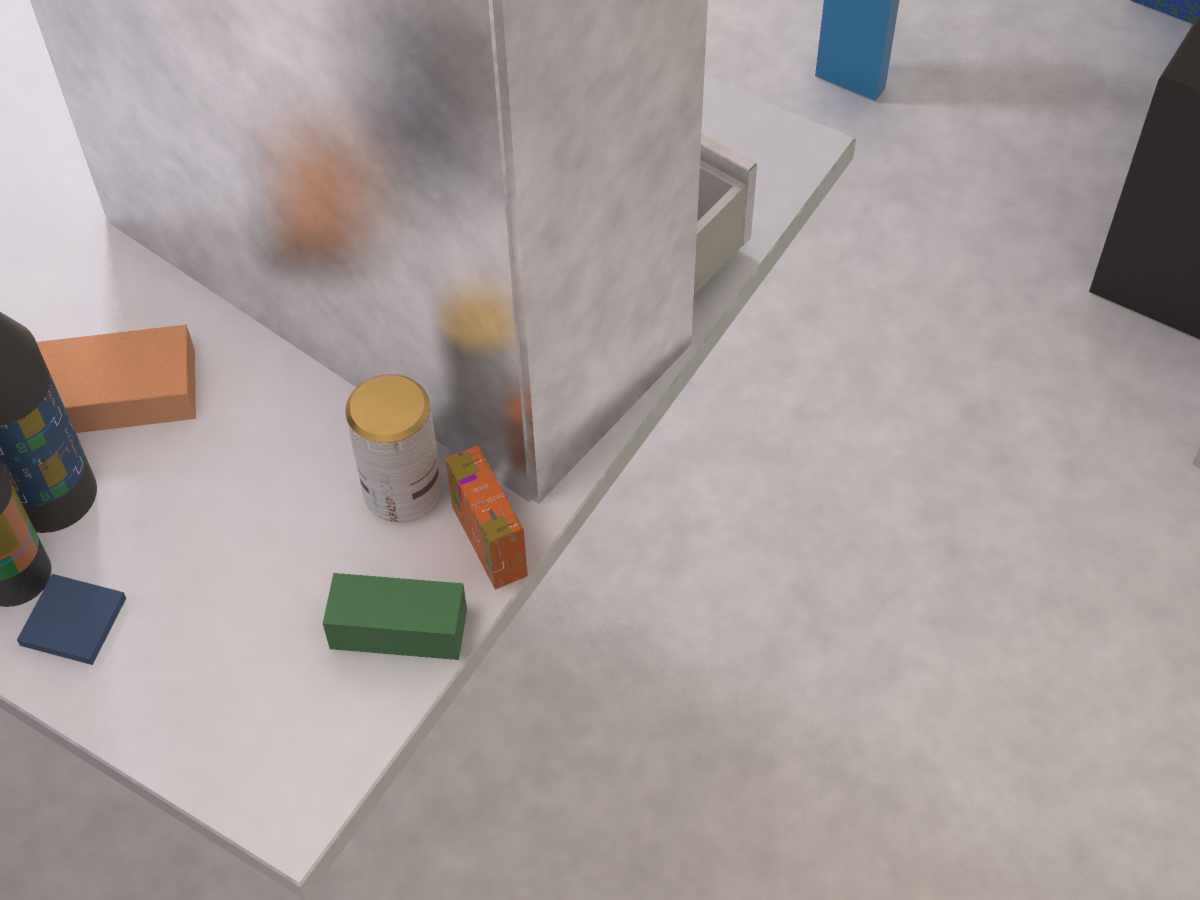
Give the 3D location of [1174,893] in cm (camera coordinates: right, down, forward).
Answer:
(66.6, 51.4, 208.9)

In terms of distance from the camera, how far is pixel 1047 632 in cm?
228.7

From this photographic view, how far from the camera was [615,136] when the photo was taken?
125.9cm

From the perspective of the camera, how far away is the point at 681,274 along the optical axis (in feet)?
4.873

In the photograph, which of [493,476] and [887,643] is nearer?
[493,476]

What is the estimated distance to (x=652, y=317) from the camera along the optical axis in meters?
1.483

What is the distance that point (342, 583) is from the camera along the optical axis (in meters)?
1.403

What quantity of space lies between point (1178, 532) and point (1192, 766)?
0.337 meters

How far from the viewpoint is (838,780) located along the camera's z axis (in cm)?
217.5

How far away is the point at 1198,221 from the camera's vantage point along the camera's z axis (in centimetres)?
239.2

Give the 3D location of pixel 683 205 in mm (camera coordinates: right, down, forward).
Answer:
(66, -192, 1416)

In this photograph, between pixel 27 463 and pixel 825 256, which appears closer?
pixel 27 463

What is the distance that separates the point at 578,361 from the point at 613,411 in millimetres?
122

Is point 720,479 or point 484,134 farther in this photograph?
point 720,479

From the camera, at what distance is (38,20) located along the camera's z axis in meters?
1.474

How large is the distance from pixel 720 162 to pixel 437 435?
1.122ft

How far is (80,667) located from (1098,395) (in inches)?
61.64

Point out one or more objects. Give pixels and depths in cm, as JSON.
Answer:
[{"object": "box", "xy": [124, 377], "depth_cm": 152.5}, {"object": "block", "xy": [395, 616], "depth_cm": 138.6}]
